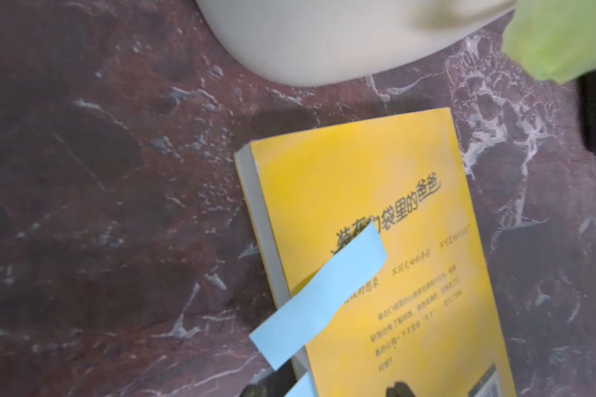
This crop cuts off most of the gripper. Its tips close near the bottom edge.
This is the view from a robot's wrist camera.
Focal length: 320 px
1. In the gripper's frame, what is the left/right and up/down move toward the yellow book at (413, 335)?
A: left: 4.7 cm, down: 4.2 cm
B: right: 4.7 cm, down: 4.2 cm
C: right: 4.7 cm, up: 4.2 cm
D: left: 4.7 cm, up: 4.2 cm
B: right: 4.7 cm, down: 4.2 cm
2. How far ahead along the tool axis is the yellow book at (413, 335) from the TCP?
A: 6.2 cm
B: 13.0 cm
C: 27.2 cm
A: 6.2 cm
